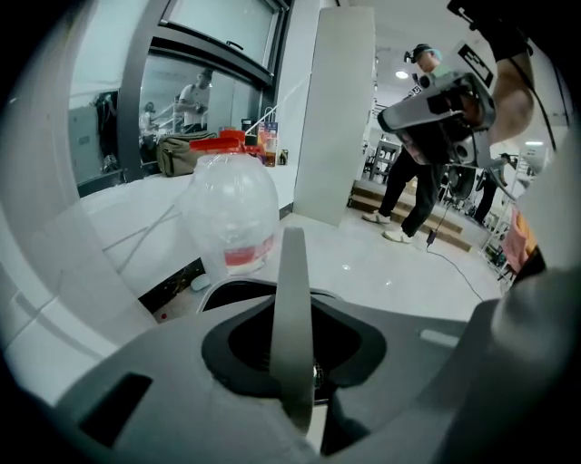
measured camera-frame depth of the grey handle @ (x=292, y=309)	0.088 m
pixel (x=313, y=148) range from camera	0.892 m
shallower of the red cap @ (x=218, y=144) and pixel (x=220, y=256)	the red cap @ (x=218, y=144)
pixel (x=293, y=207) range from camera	1.182 m
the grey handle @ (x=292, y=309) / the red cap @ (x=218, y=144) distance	0.287 m
